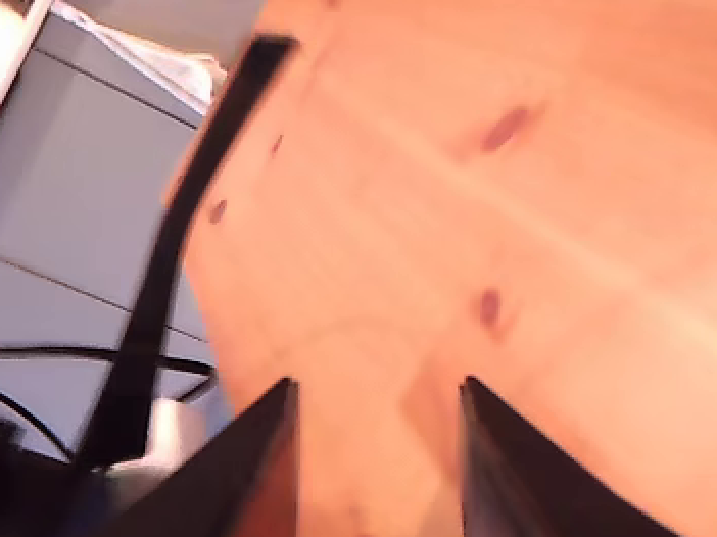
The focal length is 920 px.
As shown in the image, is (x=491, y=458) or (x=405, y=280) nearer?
(x=491, y=458)

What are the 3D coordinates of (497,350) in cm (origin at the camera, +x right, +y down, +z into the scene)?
(5.0, 2.9, 33.1)

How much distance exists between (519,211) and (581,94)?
0.166 feet

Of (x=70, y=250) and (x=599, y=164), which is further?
(x=70, y=250)

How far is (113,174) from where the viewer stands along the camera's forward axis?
2122 millimetres

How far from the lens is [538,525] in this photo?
91 millimetres

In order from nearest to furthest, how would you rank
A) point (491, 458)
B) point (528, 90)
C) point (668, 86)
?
1. point (491, 458)
2. point (668, 86)
3. point (528, 90)

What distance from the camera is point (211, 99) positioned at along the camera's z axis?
6.701 feet

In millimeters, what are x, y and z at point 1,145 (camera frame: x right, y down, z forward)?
(-789, -271, 2040)

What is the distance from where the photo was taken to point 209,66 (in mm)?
2026

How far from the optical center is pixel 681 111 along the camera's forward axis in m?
0.297

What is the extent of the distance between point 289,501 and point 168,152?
2092 millimetres

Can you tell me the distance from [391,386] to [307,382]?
81mm

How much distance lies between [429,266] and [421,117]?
0.346ft

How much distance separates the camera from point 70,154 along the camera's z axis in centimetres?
208.5

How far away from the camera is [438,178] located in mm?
426

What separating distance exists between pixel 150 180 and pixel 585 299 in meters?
1.944

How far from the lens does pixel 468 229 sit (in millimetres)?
384

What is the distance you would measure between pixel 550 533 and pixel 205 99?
6.651 feet

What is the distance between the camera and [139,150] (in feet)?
6.971

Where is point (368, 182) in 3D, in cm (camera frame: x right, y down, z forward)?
(0.5, -4.6, 49.3)

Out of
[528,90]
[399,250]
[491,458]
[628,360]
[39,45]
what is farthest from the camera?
[39,45]

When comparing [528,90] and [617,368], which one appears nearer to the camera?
[617,368]
